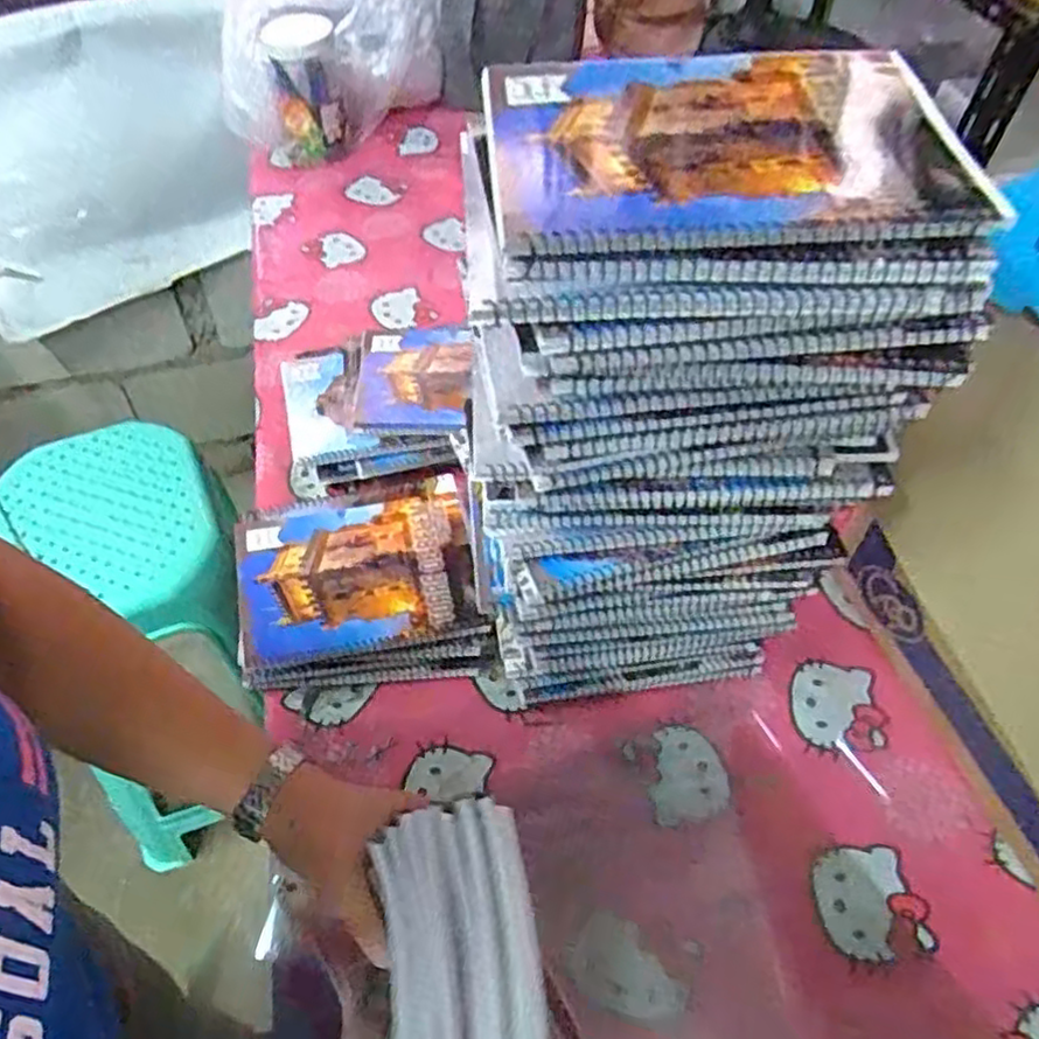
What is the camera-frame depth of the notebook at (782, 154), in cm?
36.2
